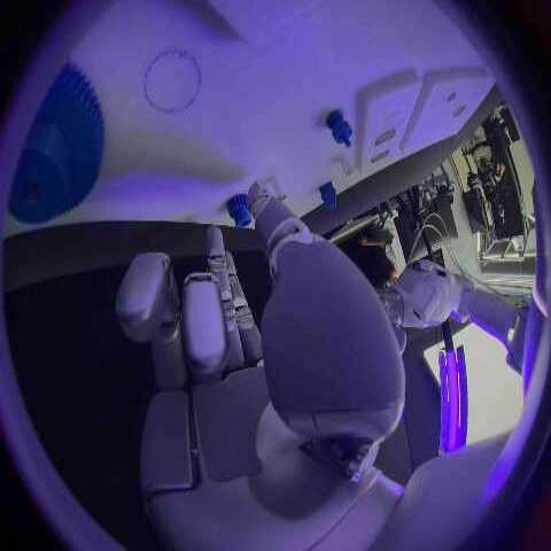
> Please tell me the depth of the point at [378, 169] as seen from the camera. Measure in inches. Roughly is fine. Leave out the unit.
7
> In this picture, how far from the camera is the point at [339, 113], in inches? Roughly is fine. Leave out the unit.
3
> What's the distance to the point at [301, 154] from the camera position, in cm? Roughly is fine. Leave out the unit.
12
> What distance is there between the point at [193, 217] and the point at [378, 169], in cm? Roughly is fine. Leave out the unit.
27
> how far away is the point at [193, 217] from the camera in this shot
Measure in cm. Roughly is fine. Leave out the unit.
14
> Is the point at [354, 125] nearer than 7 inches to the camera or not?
Yes
